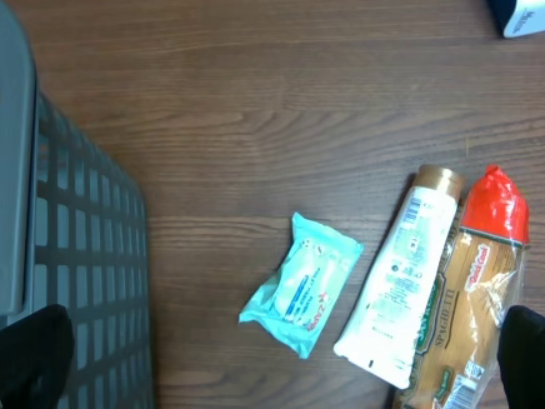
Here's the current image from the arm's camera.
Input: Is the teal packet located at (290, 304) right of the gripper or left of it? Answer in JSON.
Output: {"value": "right"}
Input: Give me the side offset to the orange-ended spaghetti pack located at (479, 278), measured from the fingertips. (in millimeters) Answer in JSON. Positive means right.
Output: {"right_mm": 186}
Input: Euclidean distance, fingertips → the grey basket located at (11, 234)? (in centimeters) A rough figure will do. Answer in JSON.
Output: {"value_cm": 13}
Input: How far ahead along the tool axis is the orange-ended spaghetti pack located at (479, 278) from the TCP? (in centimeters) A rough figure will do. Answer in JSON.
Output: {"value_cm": 23}
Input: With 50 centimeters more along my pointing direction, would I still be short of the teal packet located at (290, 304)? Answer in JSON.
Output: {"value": false}
